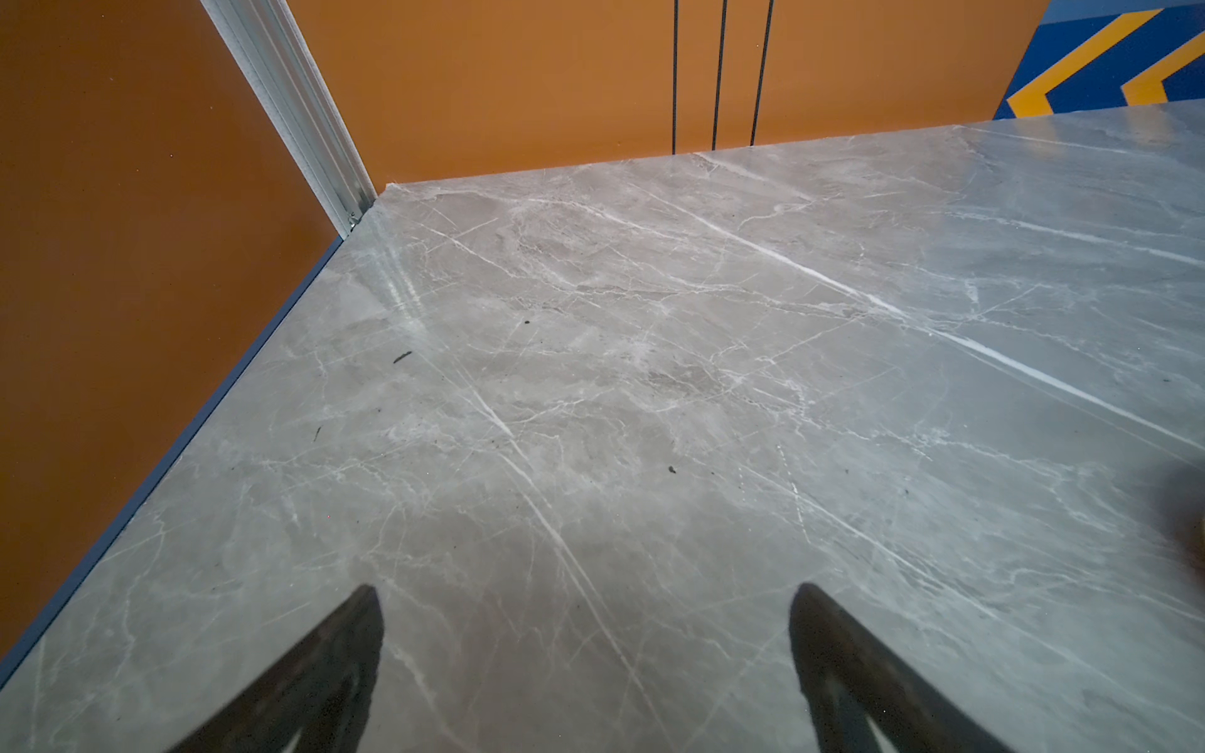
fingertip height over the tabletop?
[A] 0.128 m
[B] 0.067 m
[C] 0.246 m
B
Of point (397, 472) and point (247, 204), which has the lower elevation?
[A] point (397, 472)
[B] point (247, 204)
A
